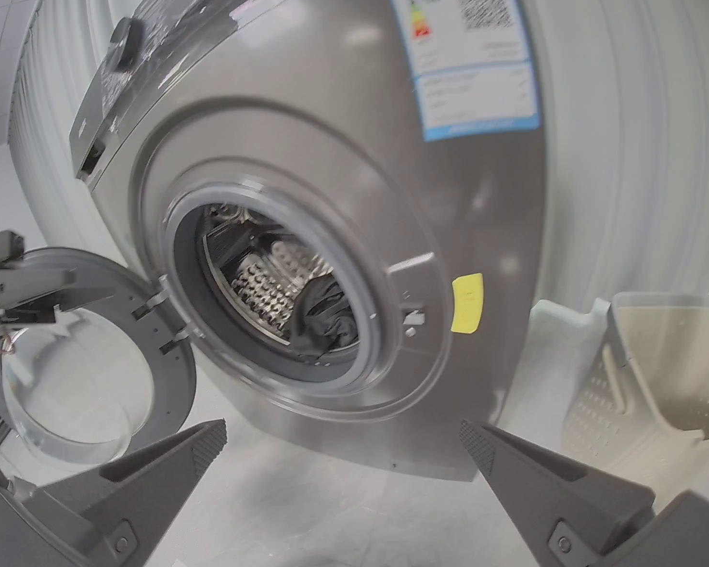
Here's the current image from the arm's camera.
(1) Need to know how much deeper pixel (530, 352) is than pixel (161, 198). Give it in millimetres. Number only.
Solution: 399
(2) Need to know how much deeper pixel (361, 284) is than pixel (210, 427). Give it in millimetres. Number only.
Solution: 138
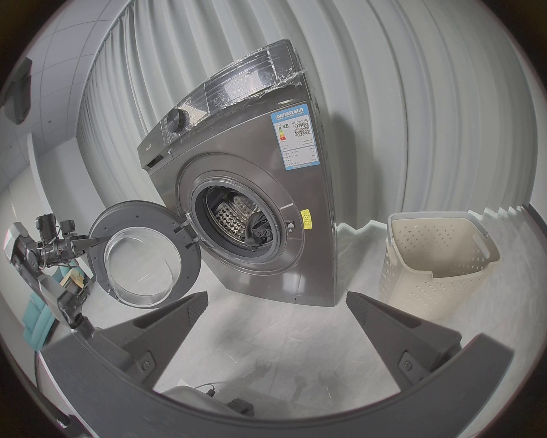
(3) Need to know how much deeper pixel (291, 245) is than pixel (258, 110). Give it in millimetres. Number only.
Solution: 182
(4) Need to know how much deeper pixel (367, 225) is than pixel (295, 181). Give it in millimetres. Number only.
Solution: 604
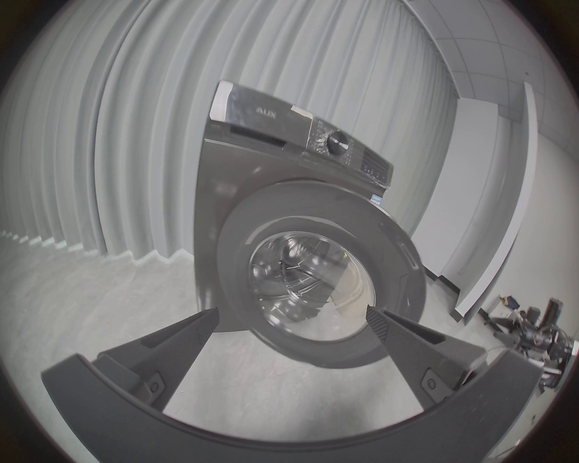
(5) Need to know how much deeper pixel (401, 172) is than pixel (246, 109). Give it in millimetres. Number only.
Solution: 1049
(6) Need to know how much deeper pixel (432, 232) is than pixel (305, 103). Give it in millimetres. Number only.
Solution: 1110
